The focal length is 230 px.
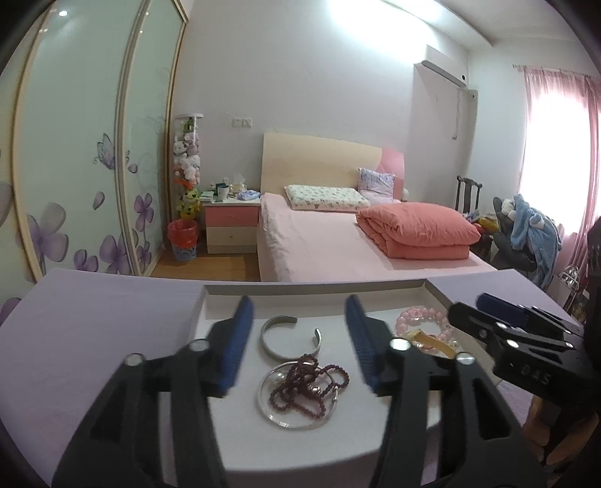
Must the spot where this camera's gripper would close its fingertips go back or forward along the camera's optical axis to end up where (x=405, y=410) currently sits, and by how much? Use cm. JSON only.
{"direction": "back", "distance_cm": 8.1}

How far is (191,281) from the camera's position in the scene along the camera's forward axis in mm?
316

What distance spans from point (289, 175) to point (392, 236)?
3.949 feet

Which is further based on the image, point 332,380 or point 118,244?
point 118,244

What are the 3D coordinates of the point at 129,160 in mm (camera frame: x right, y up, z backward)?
(-1065, 531, -1081)

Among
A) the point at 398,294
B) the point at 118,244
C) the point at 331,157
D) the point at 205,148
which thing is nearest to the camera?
the point at 398,294

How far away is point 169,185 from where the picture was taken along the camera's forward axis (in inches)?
71.90

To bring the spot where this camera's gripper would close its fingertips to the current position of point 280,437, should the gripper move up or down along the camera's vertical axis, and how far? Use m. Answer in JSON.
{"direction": "down", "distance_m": 0.118}

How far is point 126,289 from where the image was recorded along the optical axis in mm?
270

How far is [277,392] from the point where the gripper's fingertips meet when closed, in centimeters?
10.5

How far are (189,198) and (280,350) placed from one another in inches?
73.46

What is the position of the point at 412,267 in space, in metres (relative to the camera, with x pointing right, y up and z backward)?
(0.598, -0.117, -1.114)

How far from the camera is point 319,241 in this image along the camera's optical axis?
1.283 meters

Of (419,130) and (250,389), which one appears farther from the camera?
(419,130)

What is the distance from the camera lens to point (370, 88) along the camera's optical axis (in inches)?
74.52

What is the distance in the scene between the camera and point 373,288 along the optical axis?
0.311 metres

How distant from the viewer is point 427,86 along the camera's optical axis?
6.396 ft

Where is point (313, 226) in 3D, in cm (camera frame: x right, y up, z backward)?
(8.4, 11.6, -145.5)

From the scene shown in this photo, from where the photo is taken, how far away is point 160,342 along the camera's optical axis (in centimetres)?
20.5

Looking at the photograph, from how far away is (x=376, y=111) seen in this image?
2009mm

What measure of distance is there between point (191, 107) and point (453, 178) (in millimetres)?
3195

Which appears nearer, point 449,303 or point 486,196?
point 449,303

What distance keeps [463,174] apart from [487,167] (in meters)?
0.462

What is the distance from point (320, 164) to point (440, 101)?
1.855 m

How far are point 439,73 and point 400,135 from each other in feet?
3.589

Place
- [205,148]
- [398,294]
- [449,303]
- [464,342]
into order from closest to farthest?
[464,342] → [449,303] → [398,294] → [205,148]

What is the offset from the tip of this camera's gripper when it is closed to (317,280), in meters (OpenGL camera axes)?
(0.074, -0.110, -0.803)
